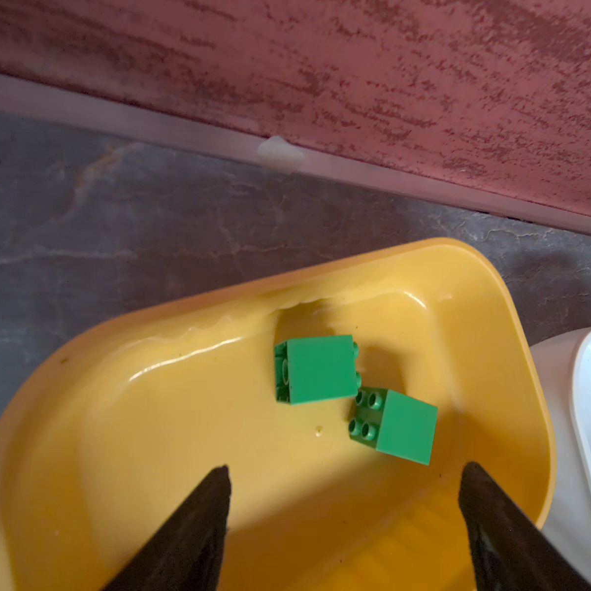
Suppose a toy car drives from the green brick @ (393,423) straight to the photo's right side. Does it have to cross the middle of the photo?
no

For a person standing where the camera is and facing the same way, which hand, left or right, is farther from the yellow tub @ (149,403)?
right

